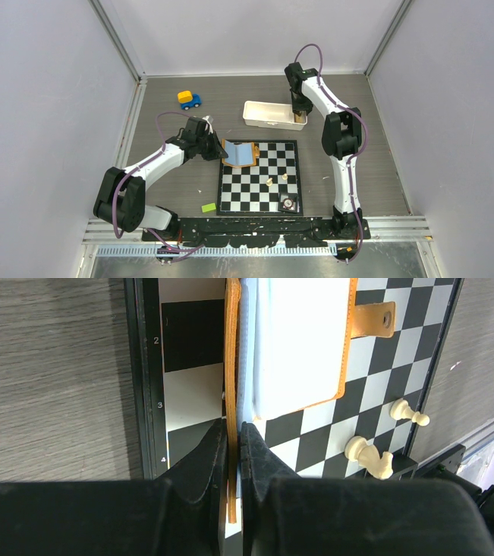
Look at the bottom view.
The span of the snap strap at pixel (375, 318) from edge to edge is 26 millimetres.
